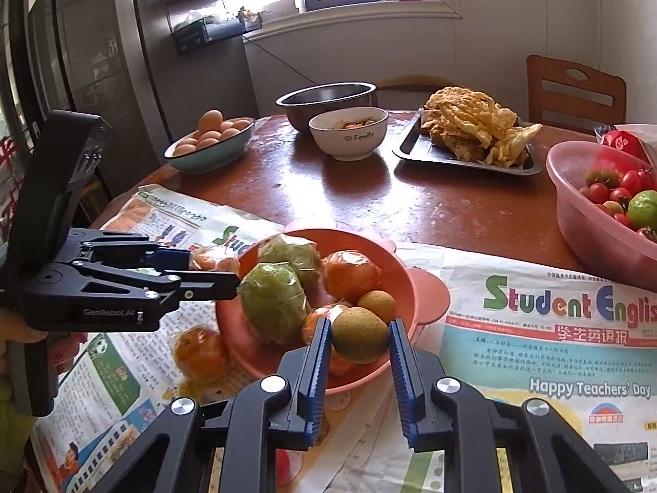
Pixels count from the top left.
the small brown-green round fruit at (361, 336) camera distance - 11.1 centimetres.
true width of the small brown-green round fruit at (361, 336) - 2.3 centimetres.
camera-to-white bowl at (348, 144) distance - 37.9 centimetres.
